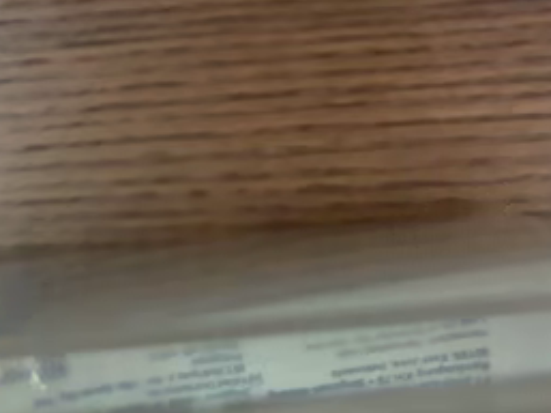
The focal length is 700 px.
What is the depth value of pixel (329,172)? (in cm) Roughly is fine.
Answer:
Around 12 cm.
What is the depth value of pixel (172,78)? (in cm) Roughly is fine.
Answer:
Around 12 cm.
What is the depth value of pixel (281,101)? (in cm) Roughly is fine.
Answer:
Around 12 cm.
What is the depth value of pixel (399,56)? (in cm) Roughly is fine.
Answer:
Around 12 cm.
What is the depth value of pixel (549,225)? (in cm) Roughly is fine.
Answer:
Around 12 cm.
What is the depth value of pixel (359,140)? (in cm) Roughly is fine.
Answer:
Around 12 cm.
